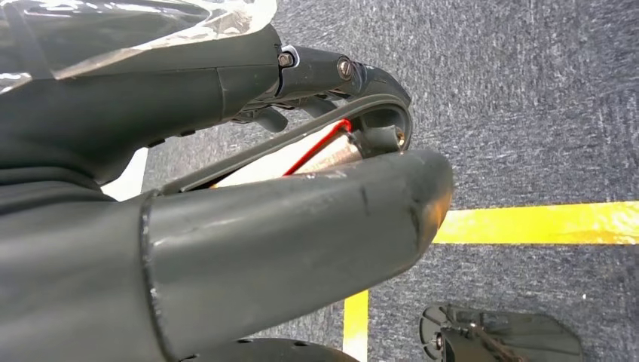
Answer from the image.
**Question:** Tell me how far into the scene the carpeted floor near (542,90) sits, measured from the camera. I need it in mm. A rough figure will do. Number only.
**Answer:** 507

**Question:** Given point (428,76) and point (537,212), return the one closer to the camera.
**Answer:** point (537,212)

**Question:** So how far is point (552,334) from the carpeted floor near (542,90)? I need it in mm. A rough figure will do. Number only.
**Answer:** 358

